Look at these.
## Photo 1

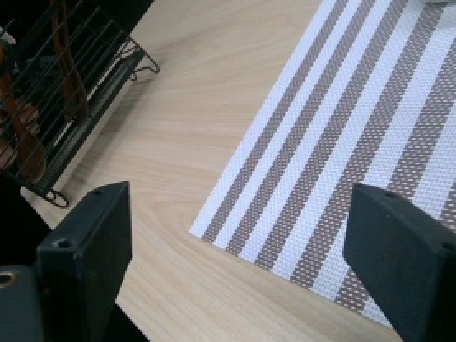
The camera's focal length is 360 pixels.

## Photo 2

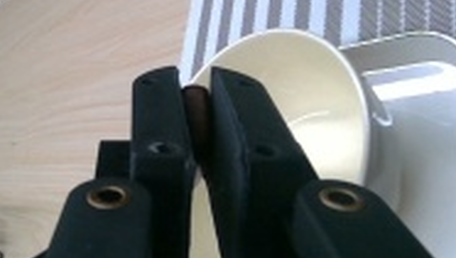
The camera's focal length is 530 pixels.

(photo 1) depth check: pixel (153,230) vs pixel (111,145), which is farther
pixel (111,145)
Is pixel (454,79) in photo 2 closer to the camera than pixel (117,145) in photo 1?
Yep.
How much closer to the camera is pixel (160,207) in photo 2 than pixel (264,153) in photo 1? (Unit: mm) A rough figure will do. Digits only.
134
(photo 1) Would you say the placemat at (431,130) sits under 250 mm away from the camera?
Yep.
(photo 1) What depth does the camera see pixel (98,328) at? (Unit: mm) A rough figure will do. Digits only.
74
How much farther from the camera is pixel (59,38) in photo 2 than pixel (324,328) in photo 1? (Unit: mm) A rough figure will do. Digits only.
446
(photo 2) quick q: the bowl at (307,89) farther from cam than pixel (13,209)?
Nope.
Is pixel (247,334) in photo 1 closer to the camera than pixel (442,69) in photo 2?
Yep.
